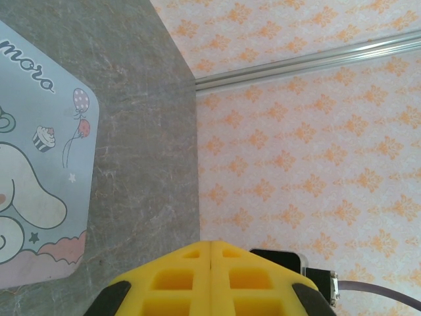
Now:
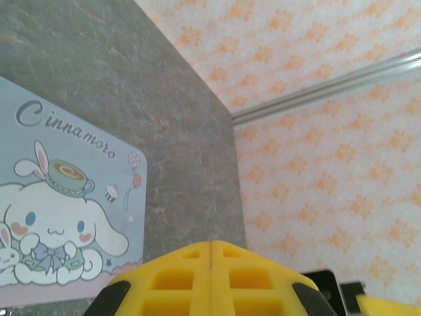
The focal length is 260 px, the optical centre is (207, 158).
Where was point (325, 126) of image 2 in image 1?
[289, 103]
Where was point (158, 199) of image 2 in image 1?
[108, 160]
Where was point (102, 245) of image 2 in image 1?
[24, 213]
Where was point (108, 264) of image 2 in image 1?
[32, 240]
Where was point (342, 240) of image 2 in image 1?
[292, 216]
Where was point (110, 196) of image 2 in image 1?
[42, 143]
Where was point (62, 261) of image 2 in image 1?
out of view
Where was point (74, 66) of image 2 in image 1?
out of view
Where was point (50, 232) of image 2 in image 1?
out of view
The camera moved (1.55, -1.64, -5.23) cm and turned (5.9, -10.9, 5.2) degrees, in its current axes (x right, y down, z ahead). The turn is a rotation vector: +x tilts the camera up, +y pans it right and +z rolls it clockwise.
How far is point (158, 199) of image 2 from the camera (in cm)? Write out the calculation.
Same point in image 1: (108, 160)
Lens distortion: small
With the camera's turn undone = (108, 160) rotated by (-5.9, 10.9, -5.2) degrees = (163, 193)
Disparity in y = 193 - 199 = -6 px, too small to triangulate
Depth ≈ 38.8 cm
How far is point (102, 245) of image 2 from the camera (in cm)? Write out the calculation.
Same point in image 1: (24, 213)
Lens distortion: small
With the camera's turn undone = (24, 213) rotated by (-5.9, 10.9, -5.2) degrees = (92, 248)
Disparity in x = 92 - 102 = -10 px
Pixels from centre = 92 - 207 = -115 px
Depth = (focal length × move right - pixels from centre × move ahead) / disparity = (260 × 1.55 - (-115) × (-5.23)) / (-10) = (403 - 601.45) / (-10) = -198.45 / (-10) = 19.8 cm
